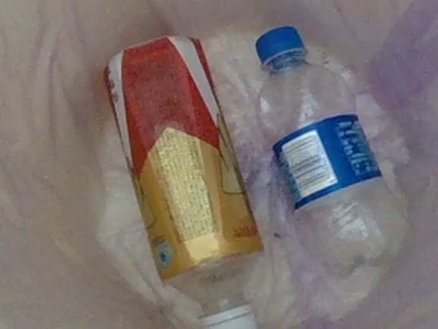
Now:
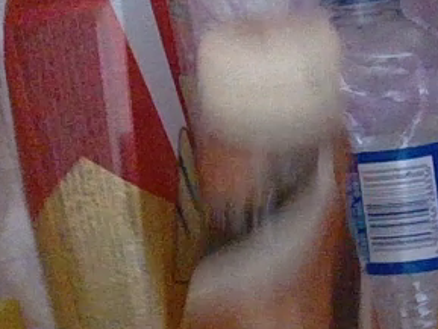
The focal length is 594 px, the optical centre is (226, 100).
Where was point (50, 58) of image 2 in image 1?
[148, 80]
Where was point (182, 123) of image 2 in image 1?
[217, 111]
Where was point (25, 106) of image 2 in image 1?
[136, 106]
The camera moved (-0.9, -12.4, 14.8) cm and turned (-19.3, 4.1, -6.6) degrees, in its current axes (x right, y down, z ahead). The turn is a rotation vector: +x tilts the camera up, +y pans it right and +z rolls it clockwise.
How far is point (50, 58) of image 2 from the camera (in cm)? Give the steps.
Same point in image 1: (148, 80)
Lens distortion: small
Corrected for the turn = (148, 80) rotated by (19.3, -4.1, 6.6) degrees = (112, -145)
Parallax in y = -145 − 58 = -203 px
Pixels from centre = -145 − 100 = -245 px
Depth = (focal length × move down − pixels from centre × move ahead) / parallax = (594 × (-12.4) − (-245) × 14.8) / (-203) = (-7365.6 − (-3626)) / (-203) = -3739.6 / (-203) = 18.4 cm
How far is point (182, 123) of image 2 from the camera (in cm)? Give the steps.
Same point in image 1: (217, 111)
Lens distortion: small
Corrected for the turn = (217, 111) rotated by (19.3, -4.1, 6.6) degrees = (183, -100)
Parallax in y = -100 − 123 = -223 px
Pixels from centre = -100 − 100 = -200 px
Depth = (focal length × move down − pixels from centre × move ahead) / parallax = (594 × (-12.4) − (-200) × 14.8) / (-223) = (-7365.6 − (-2960)) / (-223) = -4405.6 / (-223) = 19.8 cm
